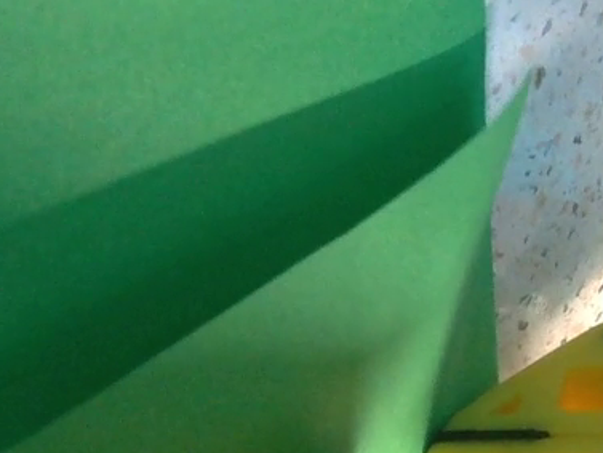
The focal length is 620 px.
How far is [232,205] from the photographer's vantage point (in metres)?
0.064

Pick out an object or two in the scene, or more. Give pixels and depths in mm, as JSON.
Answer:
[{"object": "thin bright green paper sheet", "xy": [144, 144], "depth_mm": 56}]

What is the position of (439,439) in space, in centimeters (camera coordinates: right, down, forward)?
(2.4, 3.8, 10.6)

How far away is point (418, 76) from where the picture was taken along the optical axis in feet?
0.248

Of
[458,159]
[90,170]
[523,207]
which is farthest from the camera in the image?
[523,207]

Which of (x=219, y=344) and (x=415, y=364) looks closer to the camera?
(x=219, y=344)

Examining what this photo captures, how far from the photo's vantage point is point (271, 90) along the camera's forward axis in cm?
6.2

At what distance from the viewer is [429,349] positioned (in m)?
0.091

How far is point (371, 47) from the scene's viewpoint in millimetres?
69

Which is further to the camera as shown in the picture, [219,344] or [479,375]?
[479,375]

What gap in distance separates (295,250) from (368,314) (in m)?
0.015

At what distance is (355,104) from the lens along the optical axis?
70 millimetres

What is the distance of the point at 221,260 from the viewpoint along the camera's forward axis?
65 millimetres

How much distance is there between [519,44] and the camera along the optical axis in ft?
0.297

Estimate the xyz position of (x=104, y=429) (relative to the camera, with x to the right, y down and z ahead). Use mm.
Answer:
(-19, 20, 60)

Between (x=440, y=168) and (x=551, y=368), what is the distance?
0.162 ft

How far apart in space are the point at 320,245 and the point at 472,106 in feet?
0.099
